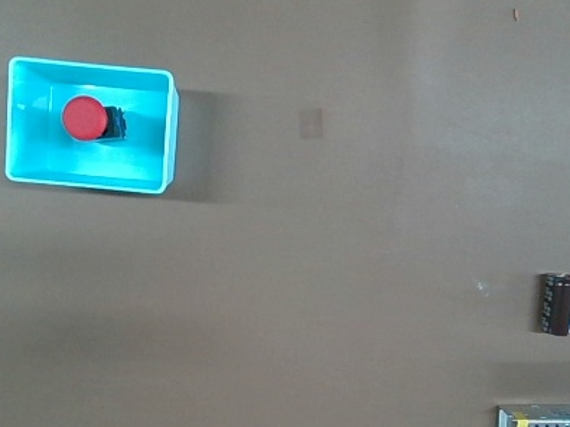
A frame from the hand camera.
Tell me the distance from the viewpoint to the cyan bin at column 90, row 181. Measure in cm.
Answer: about 53.9 cm
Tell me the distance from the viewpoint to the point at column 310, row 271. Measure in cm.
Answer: about 58.3 cm
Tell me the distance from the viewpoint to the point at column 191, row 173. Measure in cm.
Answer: about 57.6 cm
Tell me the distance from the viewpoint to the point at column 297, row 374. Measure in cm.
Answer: about 58.9 cm
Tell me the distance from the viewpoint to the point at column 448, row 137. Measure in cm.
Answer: about 57.7 cm
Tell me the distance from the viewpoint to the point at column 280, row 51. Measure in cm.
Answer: about 57.0 cm
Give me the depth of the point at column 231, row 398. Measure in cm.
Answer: about 59.0 cm
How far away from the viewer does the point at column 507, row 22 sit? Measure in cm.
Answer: about 57.1 cm
